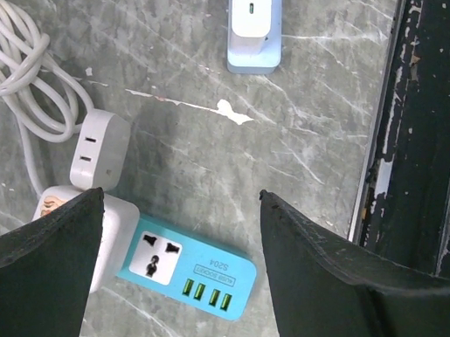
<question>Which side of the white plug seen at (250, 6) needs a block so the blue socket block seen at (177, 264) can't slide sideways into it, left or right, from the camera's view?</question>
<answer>Left.</answer>
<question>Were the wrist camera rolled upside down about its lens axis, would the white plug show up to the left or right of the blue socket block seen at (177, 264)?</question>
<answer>Left.</answer>
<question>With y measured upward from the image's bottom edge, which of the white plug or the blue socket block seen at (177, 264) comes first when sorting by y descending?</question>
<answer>The white plug.</answer>
